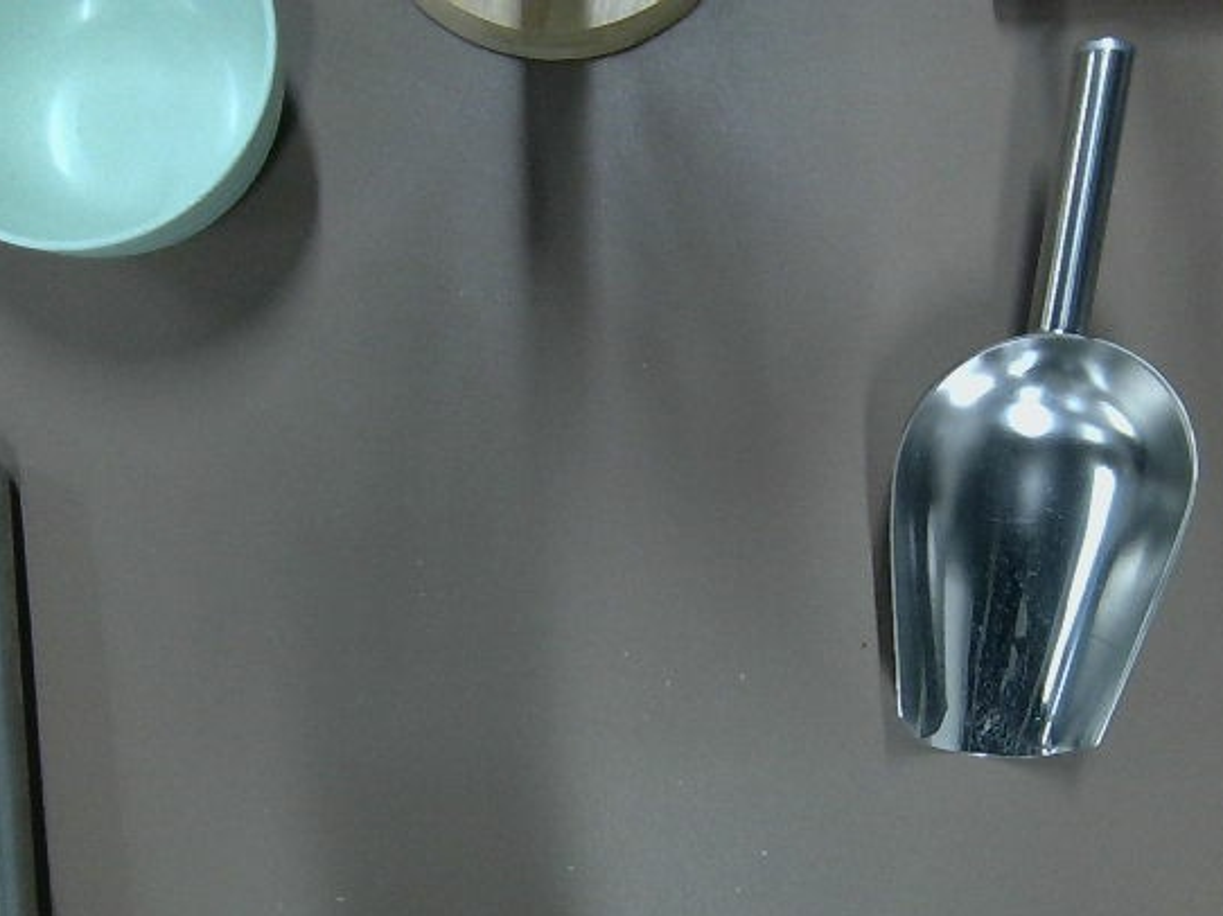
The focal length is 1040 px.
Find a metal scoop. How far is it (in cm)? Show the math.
Position in the image: (1045, 474)
Opposite edges: (960, 367), (1195, 459)
Size in the image = sqrt((1195 - 960)**2 + (459 - 367)**2) = 252 px
True size ~ 8.0 cm
Distance = focal length * true size / size in the image = 1040 * 8.0 / 252 = 33.0 cm
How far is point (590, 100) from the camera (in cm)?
38.7
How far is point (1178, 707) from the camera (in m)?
0.37
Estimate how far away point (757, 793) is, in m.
0.38
